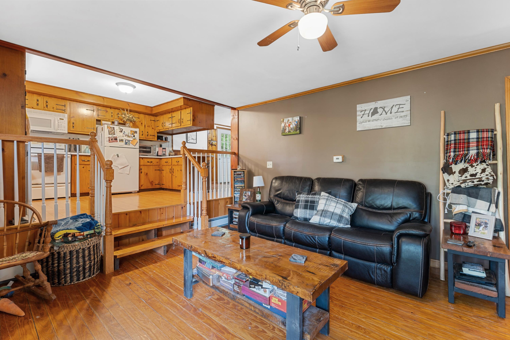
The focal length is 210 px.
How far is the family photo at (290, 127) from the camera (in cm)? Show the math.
Edge pixels: (281, 126), (300, 126)
Actual span ≈ 33.1 cm
Span in pixels = 300 − 281 = 19 px
Distance from the camera = focal length × actual span / span in pixels = 210 × 33.1 / 19 = 365.8 cm
